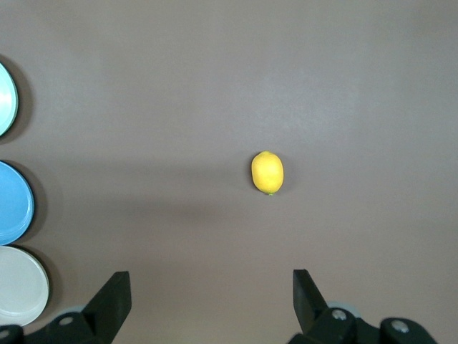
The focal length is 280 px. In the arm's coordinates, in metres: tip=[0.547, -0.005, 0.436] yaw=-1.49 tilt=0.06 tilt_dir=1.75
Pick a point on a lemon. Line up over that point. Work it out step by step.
Lemon: pixel (266, 164)
Spot straight below the gripper: (236, 176)
Offset right in the picture ≈ 0.061 m
Offset up in the picture ≈ 0.029 m
Picture right, in the arm's axes = (cos(yaw), sin(yaw)) = (cos(-1.49), sin(-1.49)) = (0.081, -0.997)
Picture up, in the arm's axes = (-sin(yaw), cos(yaw)) = (0.997, 0.081)
Move = offset right · picture right + offset up · picture up = 0.061 · (0.081, -0.997) + 0.029 · (0.997, 0.081) = (0.034, -0.058) m
Goal = tip + move = (0.547, -0.005) + (0.034, -0.058) = (0.581, -0.063) m
Distance to move = √(0.034² + (-0.058)²) = 0.067 m
Lined up before moving (within 0.02 m)? 0.067 ≥ 0.02, so no
